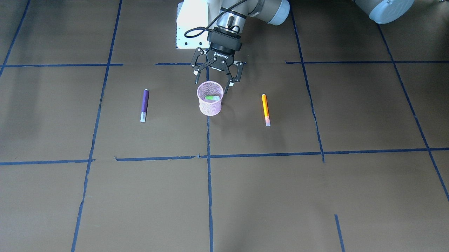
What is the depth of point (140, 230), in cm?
73.2
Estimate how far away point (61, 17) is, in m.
1.06
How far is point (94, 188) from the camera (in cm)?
77.7
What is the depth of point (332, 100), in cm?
95.6
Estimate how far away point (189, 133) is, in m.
0.87
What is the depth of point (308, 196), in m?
0.79
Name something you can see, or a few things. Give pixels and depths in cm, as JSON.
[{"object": "orange highlighter pen", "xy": [266, 111], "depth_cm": 91.1}, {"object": "purple highlighter pen", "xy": [146, 94], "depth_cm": 91.8}]
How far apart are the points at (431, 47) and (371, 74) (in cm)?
35.6
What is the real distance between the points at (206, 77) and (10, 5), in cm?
94.4
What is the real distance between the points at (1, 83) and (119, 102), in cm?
45.4
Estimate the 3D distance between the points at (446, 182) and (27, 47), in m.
1.65
